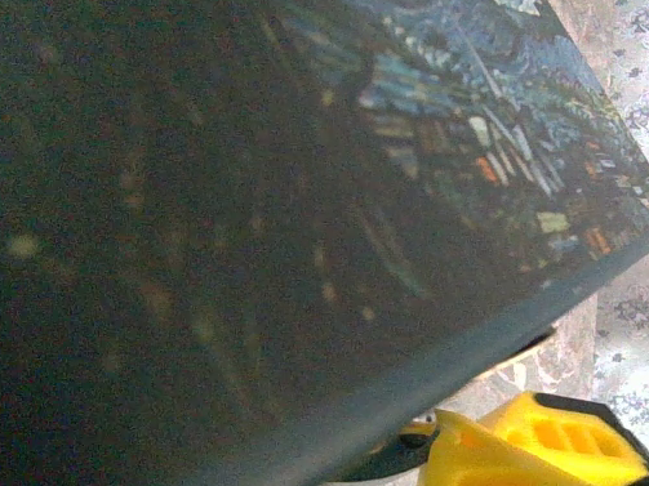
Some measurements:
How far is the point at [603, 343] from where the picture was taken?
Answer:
About 23.8 in.
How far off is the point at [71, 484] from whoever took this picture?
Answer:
About 1.7 in.
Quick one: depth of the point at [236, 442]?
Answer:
About 2.1 in.
